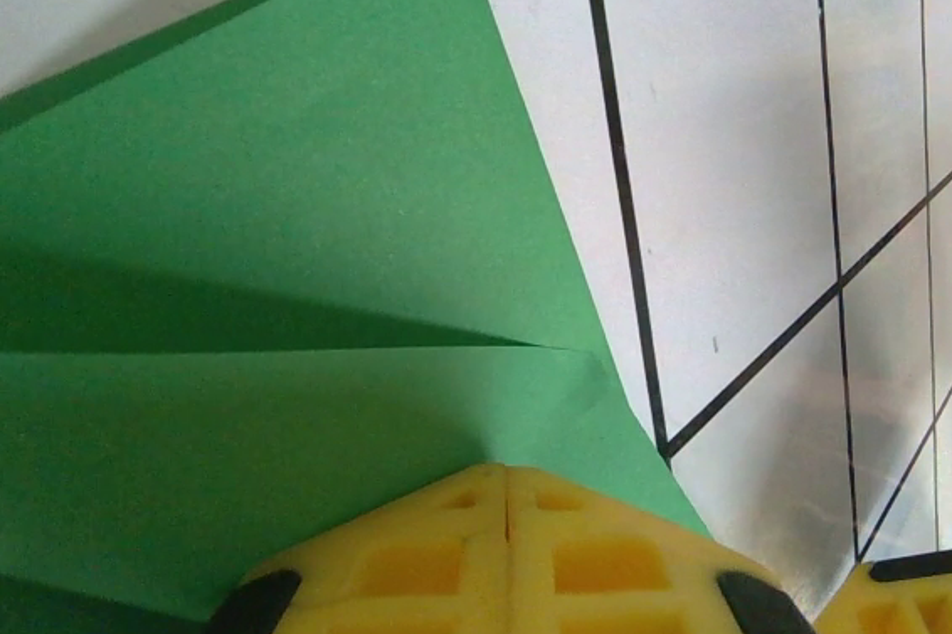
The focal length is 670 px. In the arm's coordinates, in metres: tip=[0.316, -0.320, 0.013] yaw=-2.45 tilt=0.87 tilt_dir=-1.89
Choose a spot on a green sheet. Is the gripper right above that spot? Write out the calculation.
Green sheet: at (268, 288)
Spot straight below the gripper: (490, 498)
Offset right in the image ≈ -0.034 m
Offset up in the image ≈ 0.032 m
Image right, in the arm's axes = (cos(yaw), sin(yaw)) = (cos(-2.45), sin(-2.45)) = (-0.770, -0.638)
Image up, in the arm's axes = (-sin(yaw), cos(yaw)) = (0.638, -0.770)
Move = offset right × image right + offset up × image up = -0.034 × (-0.770, -0.638) + 0.032 × (0.638, -0.770) = (0.047, -0.003) m
New position = tip + move = (0.316, -0.320) + (0.047, -0.003) = (0.363, -0.323) m
Length of the move = √(0.047² + (-0.003)²) = 0.047 m
Lined up (within 0.02 m)? 0.047 ≥ 0.02, so no
